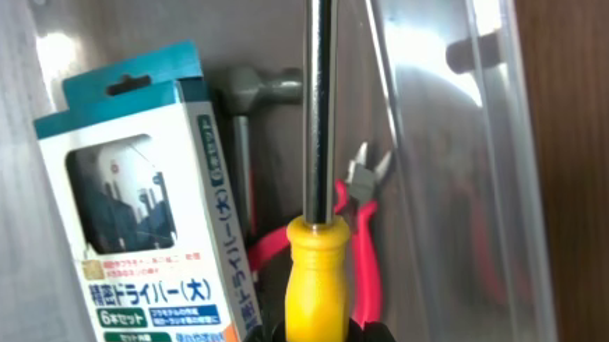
Measured from the camera, the spot at x=571, y=24 is 24.1 cm away.
The spot at x=549, y=85 and the spot at x=599, y=299 sit about 12.7 cm from each other.
Measured from the camera, the spot at x=196, y=272 is 17.7 cm away.
The real-world distance between the spot at x=196, y=272 and the spot at x=214, y=306 is approximately 1.5 cm.
From the spot at x=78, y=291 to the spot at x=513, y=298 it is 23.2 cm.
The spot at x=599, y=299 lies at roughly 25.5 cm from the camera.
